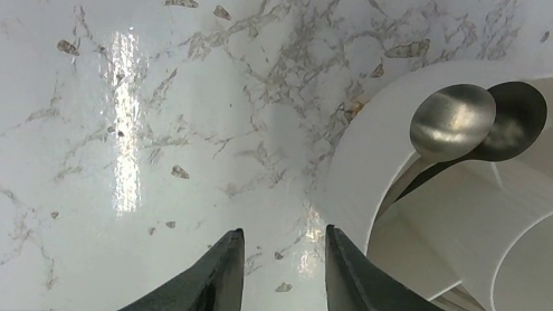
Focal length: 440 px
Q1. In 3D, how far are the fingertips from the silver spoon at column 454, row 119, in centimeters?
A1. 7.4

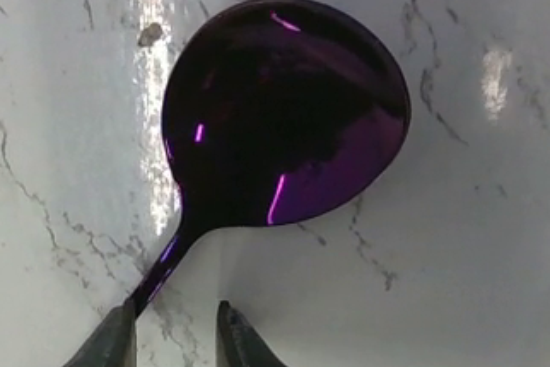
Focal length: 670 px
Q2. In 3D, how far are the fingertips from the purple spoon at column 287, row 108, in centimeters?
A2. 5.6

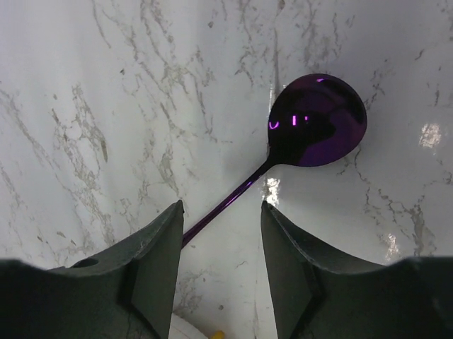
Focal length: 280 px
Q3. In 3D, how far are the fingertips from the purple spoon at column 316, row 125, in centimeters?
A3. 6.7

